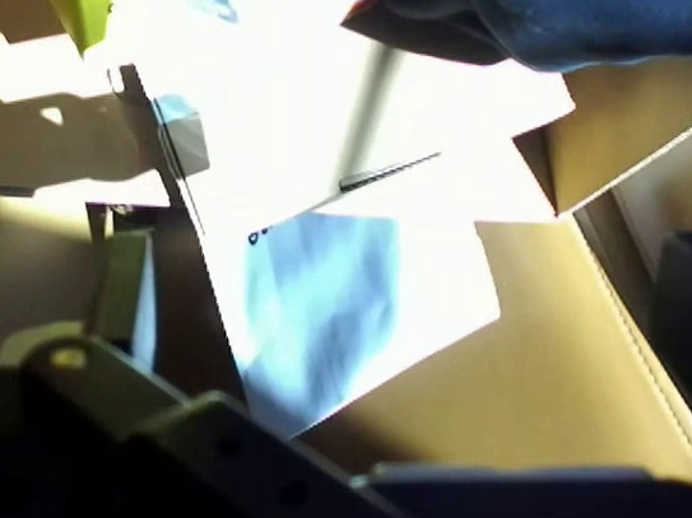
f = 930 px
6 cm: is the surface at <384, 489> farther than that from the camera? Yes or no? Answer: yes
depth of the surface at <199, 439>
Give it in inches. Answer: The surface at <199, 439> sits about 3.7 in away.
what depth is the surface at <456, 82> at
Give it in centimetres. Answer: Its depth is about 39.4 cm.
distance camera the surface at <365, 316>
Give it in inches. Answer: 20.4 in or so.
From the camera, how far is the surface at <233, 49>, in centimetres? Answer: Close to 37.7 cm.
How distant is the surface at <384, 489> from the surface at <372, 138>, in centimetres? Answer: Around 30.2 cm, point to point.
